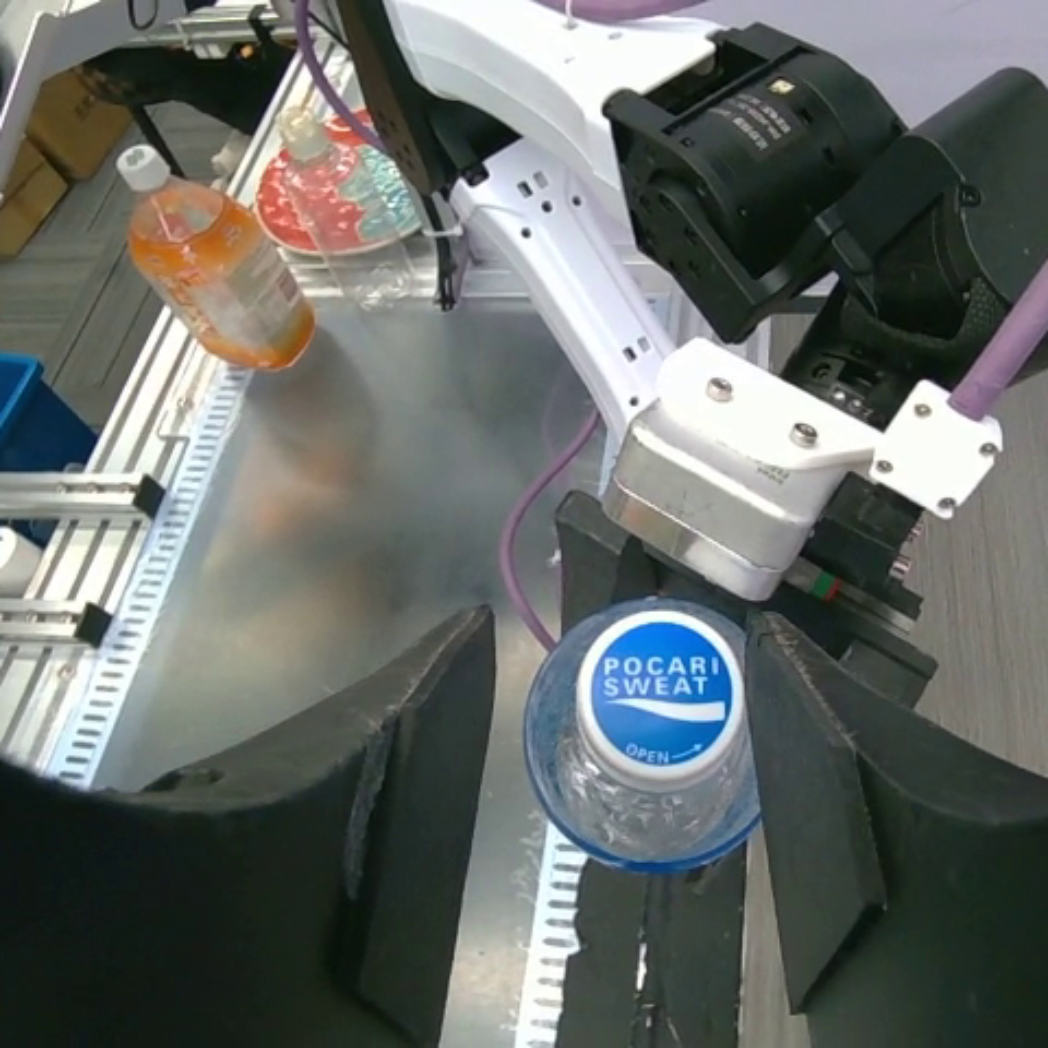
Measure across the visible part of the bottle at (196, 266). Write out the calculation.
Real size ≈ 9.7 cm
Endpoints: (163, 295), (255, 218)
Apparent size = √((255 - 163)² + (295 - 218)²) = 120 px
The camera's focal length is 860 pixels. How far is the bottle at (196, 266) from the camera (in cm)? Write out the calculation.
Depth = focal length · real size / apparent size = 860 · 9.7 / 120 = 69.5 cm
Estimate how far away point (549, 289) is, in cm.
46.4
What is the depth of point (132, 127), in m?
2.35
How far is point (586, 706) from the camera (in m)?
0.14
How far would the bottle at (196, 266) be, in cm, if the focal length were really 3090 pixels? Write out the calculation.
Depth = focal length · real size / apparent size = 3090 · 9.7 / 120 = 249.8 cm
